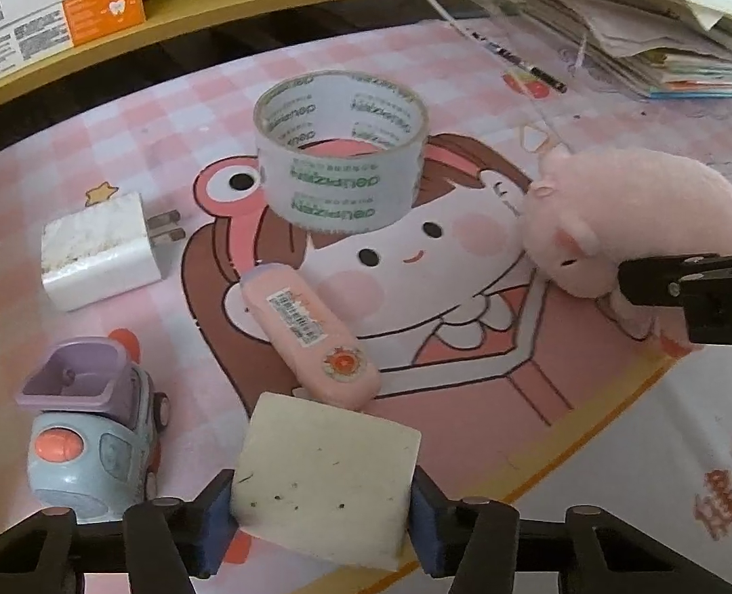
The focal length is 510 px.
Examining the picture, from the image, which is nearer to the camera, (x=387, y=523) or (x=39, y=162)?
(x=387, y=523)

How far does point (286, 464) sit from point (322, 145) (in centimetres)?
19.7

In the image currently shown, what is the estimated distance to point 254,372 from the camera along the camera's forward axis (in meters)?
0.189

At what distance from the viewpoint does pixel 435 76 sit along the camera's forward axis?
34.1 cm

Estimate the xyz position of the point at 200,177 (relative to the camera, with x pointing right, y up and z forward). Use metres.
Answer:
(-0.087, 0.066, 0.257)

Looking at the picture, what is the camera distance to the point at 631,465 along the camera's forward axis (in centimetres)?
17.5

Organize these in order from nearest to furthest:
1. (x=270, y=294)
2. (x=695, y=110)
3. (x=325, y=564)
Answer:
(x=325, y=564) < (x=270, y=294) < (x=695, y=110)

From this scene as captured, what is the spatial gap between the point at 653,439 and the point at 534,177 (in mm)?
158

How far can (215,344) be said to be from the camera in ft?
0.640

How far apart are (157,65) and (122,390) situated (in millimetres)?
456

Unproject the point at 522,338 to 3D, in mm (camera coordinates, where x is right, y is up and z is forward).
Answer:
(66, -17, 207)

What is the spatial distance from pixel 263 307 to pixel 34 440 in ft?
0.315

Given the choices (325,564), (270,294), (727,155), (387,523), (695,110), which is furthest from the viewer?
(695,110)

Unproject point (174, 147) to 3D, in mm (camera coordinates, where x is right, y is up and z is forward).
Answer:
(-110, 90, 273)

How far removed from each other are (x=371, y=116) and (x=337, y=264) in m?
0.095

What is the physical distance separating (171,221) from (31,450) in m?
0.125

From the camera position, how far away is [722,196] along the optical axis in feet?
0.548

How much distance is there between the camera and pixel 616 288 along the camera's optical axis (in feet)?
0.642

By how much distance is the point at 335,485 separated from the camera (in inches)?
5.06

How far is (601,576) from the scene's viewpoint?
0.210 feet

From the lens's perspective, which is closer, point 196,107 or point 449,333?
point 449,333

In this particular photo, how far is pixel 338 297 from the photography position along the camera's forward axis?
0.213 meters

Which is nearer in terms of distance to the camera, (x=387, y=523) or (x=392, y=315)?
(x=387, y=523)
